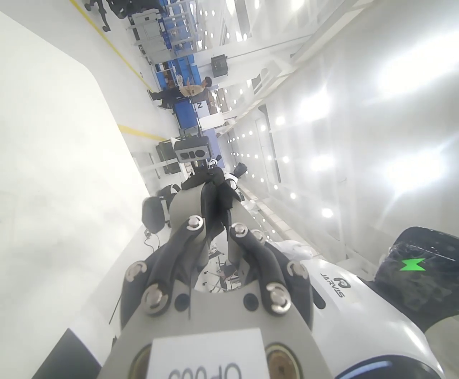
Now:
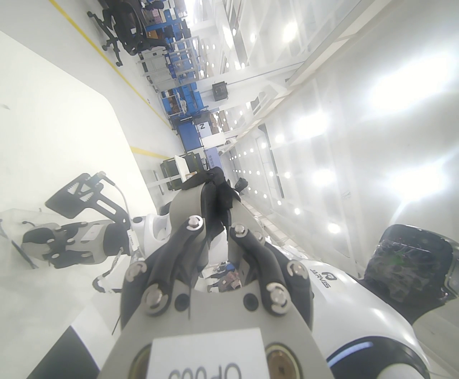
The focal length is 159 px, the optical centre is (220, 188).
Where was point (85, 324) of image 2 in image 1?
[80, 319]
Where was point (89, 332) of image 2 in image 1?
[86, 327]
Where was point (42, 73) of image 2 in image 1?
out of view
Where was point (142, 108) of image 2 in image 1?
[134, 83]
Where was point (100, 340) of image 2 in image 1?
[98, 332]
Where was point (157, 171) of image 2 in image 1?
[153, 153]
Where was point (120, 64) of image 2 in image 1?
[108, 28]
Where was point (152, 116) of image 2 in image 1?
[145, 93]
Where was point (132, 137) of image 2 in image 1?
[123, 116]
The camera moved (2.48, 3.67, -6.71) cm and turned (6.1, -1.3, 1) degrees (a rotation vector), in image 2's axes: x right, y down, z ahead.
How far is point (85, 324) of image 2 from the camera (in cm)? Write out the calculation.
Same point in image 1: (80, 319)
Lens distortion: small
With the camera's turn undone = (80, 319) rotated by (-6.1, 1.3, -1) degrees = (75, 350)
Parallax in y = 350 - 324 = 26 px
Pixels from centre = 350 - 188 = 162 px
Depth = (focal length * move down - pixels from centre * move ahead) / parallax = (159 * 3.67 - 162 * (-6.71)) / 26 = (583.53 - (-1087.02)) / 26 = 1670.55 / 26 = 64.3 cm
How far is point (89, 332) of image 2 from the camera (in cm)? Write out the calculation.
Same point in image 1: (86, 327)
Lens distortion: small
With the camera's turn undone = (86, 327) rotated by (-6.1, 1.3, -1) degrees = (81, 359)
Parallax in y = 359 - 332 = 27 px
Pixels from centre = 359 - 188 = 171 px
Depth = (focal length * move down - pixels from centre * move ahead) / parallax = (159 * 3.67 - 171 * (-6.71)) / 27 = (583.53 - (-1147.41)) / 27 = 1730.94 / 27 = 64.1 cm
